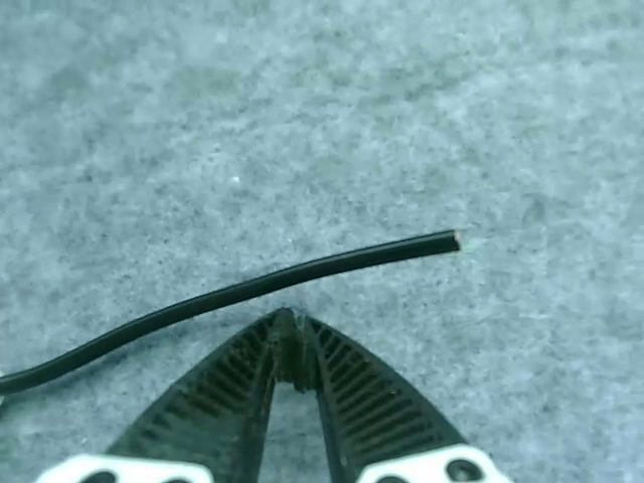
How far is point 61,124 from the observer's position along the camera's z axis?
0.138m

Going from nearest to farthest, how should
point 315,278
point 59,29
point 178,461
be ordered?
1. point 178,461
2. point 315,278
3. point 59,29

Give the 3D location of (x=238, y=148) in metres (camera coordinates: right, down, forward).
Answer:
(-0.028, -0.028, 0.134)

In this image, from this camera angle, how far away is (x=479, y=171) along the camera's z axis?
0.425 ft

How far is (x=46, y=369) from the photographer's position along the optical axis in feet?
0.423

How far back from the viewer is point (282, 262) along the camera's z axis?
5.15 inches

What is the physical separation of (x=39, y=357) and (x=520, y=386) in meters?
0.138

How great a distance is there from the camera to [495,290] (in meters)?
0.127

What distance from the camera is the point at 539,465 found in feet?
0.407

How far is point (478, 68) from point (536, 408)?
9.7 cm

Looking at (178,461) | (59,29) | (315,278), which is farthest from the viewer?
(59,29)

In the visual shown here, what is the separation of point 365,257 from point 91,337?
86 millimetres

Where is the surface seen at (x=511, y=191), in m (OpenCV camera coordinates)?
(0.050, -0.014, 0.129)

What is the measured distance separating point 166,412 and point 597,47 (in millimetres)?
145

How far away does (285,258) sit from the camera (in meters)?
0.131

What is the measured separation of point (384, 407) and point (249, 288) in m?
0.049

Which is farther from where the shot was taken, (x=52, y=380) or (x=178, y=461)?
(x=52, y=380)

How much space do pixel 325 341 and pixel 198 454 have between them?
0.142 feet

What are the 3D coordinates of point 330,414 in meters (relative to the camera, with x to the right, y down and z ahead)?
(-0.001, 0.034, 0.091)

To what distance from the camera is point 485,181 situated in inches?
5.09

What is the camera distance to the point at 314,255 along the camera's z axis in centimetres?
13.1
